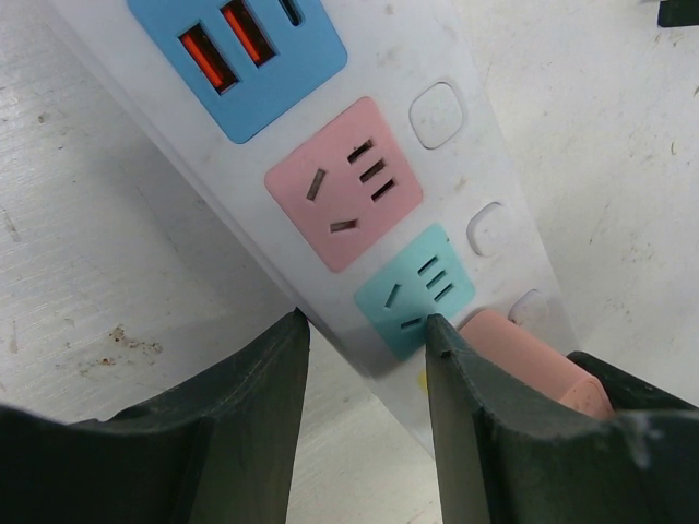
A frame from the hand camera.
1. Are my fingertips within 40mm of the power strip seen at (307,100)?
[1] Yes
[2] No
2
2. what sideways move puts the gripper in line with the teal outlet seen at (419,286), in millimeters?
17mm to the right.
